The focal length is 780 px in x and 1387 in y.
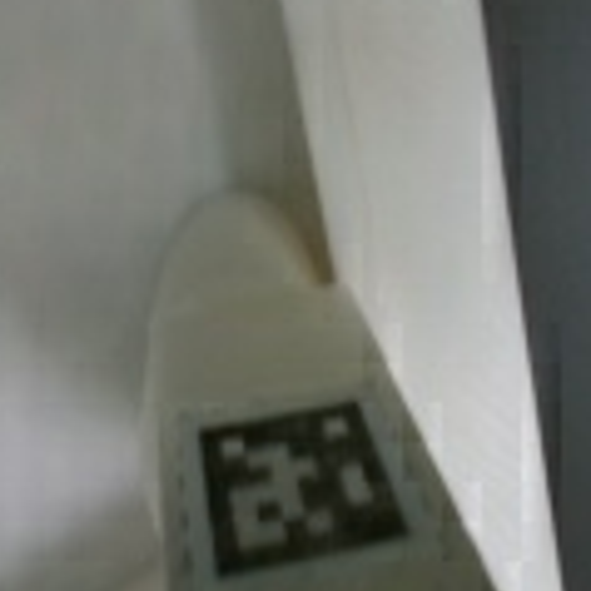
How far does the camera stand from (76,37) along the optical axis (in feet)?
0.437

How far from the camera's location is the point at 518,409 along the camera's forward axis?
125 millimetres

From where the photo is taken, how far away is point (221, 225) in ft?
0.432

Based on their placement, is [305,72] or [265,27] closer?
[305,72]

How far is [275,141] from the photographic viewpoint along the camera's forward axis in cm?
13.9

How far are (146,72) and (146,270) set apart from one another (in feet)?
0.066

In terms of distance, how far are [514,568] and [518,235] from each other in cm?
3.8

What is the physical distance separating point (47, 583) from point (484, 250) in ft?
0.294

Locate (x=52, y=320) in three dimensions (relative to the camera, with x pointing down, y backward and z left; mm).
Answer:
(3, -141, 44)

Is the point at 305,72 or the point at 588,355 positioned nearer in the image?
the point at 305,72

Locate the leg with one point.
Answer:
(335, 553)

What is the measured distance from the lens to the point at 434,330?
0.396 feet

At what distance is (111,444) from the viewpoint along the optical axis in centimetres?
14.6

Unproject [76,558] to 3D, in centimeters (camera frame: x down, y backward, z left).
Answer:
(2.9, -15.0, 4.2)

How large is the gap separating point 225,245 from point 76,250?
30 millimetres

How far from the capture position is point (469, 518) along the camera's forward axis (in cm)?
12.8

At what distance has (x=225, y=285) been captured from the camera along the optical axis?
11.8 centimetres
